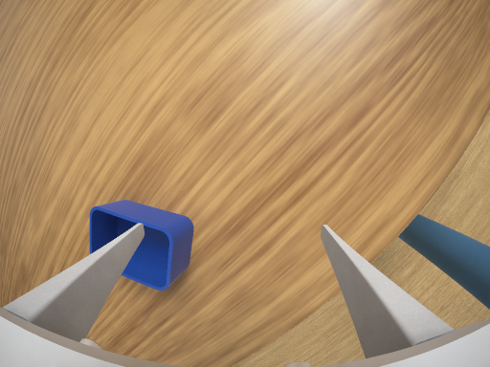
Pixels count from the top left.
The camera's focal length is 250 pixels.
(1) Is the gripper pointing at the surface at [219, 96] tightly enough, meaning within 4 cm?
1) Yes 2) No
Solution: 2
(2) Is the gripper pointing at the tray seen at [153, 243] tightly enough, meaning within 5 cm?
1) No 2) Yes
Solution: 1
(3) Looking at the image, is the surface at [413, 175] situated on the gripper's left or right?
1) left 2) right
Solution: 2
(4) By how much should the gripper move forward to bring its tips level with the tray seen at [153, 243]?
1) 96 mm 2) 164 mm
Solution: 1
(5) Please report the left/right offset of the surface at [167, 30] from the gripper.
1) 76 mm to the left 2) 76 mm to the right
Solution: 1
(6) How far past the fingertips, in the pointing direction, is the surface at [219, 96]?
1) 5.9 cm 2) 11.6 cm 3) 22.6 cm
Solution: 2
